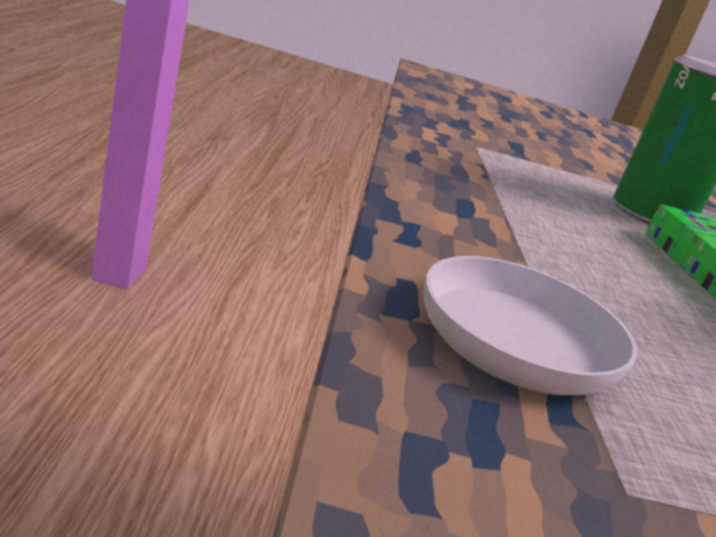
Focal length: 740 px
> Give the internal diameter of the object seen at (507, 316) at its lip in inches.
3.7 in
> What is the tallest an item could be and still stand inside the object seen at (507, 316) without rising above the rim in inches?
0.6 in
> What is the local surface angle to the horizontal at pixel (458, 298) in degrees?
0°
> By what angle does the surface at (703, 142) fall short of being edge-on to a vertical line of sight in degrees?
0°
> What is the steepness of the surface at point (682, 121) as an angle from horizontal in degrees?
90°
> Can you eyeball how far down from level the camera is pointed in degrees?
25°
